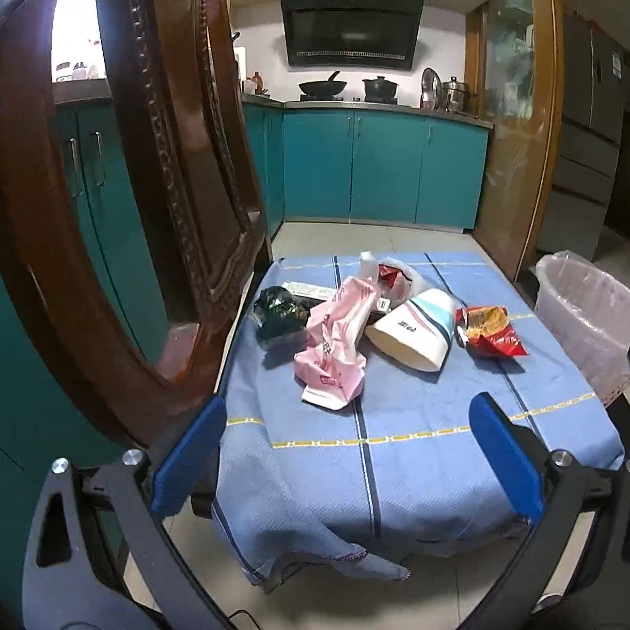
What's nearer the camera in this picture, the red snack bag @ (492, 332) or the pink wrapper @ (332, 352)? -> The pink wrapper
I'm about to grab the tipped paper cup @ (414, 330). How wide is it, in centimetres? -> 8.4 cm
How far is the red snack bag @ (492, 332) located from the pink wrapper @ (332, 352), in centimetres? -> 18.9 cm
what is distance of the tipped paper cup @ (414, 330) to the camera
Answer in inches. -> 11.9 in
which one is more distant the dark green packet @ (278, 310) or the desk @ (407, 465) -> The dark green packet
